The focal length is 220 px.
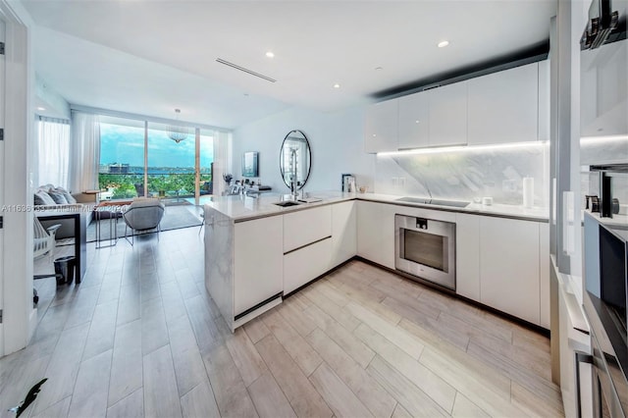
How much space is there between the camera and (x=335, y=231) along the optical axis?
276cm

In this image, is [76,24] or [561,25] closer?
[561,25]

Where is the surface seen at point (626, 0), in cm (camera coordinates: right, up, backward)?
(63, 42, -45)

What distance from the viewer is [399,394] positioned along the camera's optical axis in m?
1.29

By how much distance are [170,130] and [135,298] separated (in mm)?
5540

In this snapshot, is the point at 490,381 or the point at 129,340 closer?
the point at 490,381

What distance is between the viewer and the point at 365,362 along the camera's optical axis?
59.1 inches

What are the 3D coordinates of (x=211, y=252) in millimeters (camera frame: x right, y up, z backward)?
(-1020, -434, -2201)

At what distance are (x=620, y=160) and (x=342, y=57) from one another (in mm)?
2177

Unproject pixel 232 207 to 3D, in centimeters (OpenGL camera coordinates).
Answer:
(-78, 1, -212)

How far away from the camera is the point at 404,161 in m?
3.14

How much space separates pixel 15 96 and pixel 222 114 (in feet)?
14.8

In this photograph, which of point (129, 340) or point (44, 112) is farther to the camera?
point (44, 112)

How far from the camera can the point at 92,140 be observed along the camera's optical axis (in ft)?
18.7

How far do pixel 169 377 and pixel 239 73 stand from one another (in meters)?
2.77

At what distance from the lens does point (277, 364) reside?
1.48 m

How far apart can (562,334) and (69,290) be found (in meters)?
4.04

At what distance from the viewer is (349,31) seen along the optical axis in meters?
1.77

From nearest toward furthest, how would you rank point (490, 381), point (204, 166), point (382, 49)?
point (490, 381), point (382, 49), point (204, 166)

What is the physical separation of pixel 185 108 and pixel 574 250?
652cm

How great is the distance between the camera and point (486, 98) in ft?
7.09

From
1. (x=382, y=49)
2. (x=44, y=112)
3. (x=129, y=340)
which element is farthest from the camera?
(x=44, y=112)

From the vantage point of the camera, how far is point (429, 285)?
2.43 metres
